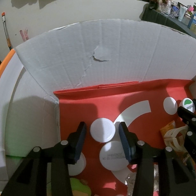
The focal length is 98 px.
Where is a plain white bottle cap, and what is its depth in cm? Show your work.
Pixel: (103, 132)
Endpoints: (92, 123), (113, 137)
Size in the image = √((113 - 92)² + (137 - 123)²) = 25 px
Physical size ≈ 3.0 cm
Depth = focal length × physical size / size in the image = 98 × 3.0 / 25 = 11.8 cm
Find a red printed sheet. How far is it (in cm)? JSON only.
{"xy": [86, 103], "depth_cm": 13.7}
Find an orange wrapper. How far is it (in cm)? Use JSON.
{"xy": [167, 129], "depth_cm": 11.3}
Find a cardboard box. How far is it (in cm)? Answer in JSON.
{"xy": [73, 56], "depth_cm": 7.7}
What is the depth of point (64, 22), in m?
0.624
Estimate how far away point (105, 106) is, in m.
0.135
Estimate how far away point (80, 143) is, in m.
0.085
